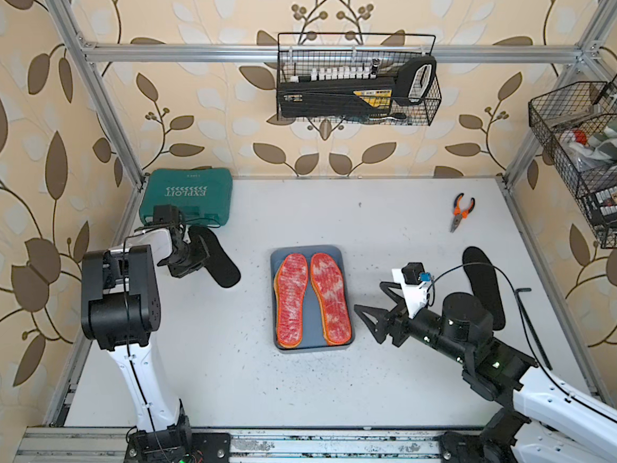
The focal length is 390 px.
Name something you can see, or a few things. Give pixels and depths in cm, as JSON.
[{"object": "orange handled pliers", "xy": [459, 213], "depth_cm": 112.8}]
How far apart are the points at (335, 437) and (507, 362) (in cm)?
38.4
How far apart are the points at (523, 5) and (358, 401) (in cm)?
93.3
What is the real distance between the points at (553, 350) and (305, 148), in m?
0.808
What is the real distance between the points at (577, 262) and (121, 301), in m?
1.042
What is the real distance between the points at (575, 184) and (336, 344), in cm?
57.7
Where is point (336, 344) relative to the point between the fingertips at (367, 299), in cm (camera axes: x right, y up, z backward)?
-4.8, -12.7, -11.7
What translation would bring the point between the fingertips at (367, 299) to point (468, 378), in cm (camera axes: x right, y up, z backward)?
13.0, -9.0, 15.6
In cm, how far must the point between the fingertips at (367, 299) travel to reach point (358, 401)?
24.0
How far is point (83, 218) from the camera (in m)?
0.991
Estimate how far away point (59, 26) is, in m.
0.871
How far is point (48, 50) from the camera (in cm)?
84.8
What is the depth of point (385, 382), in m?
0.849
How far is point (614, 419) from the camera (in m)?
0.483
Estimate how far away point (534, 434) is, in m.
0.627
